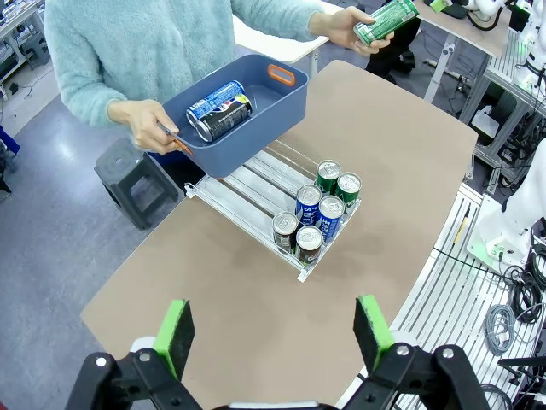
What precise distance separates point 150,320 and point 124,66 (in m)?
0.59

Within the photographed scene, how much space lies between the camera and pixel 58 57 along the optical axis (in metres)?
0.51

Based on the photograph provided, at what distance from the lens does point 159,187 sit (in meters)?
1.80

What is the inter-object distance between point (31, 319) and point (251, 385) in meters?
1.79

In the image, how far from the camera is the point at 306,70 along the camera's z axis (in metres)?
2.41

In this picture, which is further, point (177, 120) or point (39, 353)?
point (39, 353)

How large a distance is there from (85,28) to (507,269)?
130.4cm

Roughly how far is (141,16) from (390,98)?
0.79 metres

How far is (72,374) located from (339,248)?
1677 mm

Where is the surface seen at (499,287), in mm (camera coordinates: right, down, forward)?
(709, 250, 757)

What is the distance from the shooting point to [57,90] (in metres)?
2.55

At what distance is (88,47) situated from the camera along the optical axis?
53.6 cm

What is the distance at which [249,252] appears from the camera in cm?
71.4

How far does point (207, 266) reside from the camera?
70.2 cm

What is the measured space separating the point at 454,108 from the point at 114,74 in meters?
2.52

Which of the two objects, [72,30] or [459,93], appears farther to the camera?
[459,93]

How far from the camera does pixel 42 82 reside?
269.5 cm

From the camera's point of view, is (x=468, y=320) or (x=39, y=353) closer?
(x=468, y=320)

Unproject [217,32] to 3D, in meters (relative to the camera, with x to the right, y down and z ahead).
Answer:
(-0.147, -0.457, 0.702)

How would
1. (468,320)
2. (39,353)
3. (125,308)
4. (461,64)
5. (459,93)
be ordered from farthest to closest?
1. (461,64)
2. (459,93)
3. (39,353)
4. (468,320)
5. (125,308)

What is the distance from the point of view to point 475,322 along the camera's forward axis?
71.8cm

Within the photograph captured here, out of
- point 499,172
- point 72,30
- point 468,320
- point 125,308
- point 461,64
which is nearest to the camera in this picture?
point 72,30

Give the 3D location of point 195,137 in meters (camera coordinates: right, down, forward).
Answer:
(-0.173, -0.157, 0.656)
